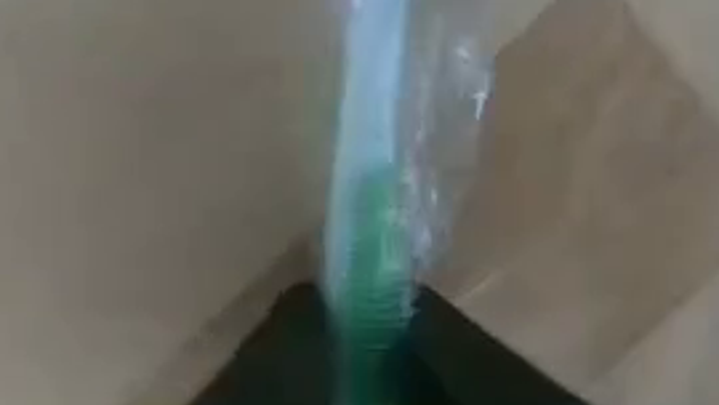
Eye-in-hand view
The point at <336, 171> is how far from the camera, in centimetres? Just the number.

9.3

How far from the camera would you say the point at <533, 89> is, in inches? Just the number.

3.7

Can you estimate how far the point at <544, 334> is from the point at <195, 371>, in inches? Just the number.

1.6

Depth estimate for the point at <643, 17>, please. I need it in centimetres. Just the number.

9.5

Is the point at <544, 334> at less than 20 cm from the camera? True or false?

True.

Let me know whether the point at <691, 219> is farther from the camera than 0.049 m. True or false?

True.

